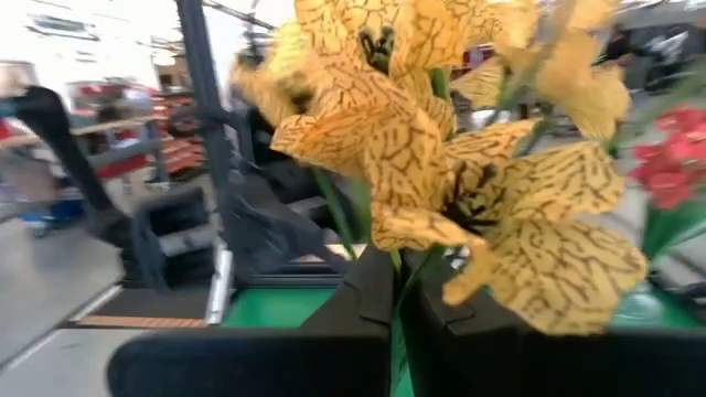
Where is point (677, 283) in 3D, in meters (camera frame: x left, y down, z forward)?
(-0.505, 0.136, 0.549)

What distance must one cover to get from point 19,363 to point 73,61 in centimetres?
356.7

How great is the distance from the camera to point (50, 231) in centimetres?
372.1

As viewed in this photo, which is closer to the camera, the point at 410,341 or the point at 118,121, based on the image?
the point at 410,341

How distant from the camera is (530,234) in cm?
7.3

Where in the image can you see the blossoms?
(442,165)

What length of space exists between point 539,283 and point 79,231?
4576mm

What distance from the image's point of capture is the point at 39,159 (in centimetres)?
331.4

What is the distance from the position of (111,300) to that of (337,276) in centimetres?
229.3

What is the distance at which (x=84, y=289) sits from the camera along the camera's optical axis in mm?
2489

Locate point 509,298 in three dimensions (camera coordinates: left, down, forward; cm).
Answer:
(-3.1, 2.0, 7.0)

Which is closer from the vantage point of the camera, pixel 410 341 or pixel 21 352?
pixel 410 341

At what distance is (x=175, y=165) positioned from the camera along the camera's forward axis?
15.422 ft

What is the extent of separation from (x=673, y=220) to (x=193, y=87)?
675 mm

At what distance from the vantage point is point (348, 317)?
6.2cm

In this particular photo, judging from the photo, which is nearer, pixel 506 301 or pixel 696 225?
pixel 506 301

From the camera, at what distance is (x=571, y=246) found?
7.0 centimetres

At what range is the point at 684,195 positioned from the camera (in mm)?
332
